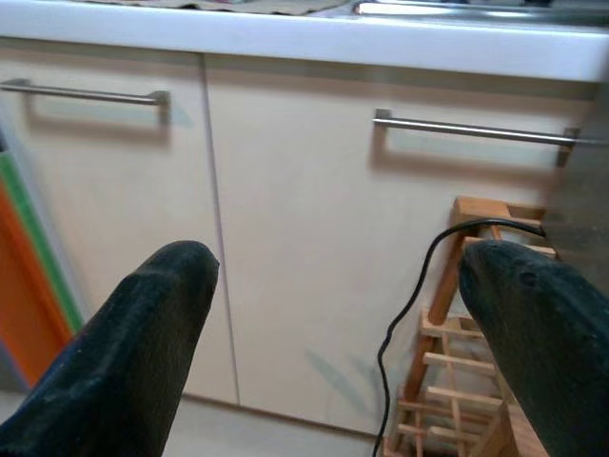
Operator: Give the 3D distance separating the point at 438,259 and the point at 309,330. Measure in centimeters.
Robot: About 23.9 centimeters apart.
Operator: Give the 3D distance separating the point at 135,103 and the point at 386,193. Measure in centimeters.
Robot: About 29.9 centimeters apart.
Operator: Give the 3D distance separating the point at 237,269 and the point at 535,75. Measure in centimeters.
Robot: About 42.1 centimeters apart.
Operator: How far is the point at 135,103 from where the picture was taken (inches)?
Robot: It's 16.8 inches away.
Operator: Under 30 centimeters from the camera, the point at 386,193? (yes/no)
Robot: No
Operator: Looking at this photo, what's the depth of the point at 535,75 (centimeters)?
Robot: I'd say 33.3 centimeters.
